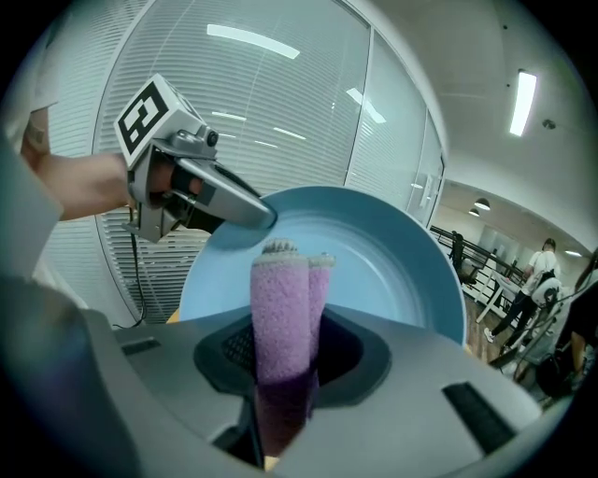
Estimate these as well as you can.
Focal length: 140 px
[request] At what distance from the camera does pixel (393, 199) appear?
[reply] 105 cm
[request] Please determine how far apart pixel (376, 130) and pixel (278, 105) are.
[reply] 61 cm
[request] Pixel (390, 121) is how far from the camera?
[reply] 69 cm
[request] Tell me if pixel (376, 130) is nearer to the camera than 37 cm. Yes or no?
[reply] no
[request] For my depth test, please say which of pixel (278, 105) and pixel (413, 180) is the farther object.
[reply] pixel (413, 180)
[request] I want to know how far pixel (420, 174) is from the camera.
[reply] 120 cm
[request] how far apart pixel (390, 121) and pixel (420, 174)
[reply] 90 cm
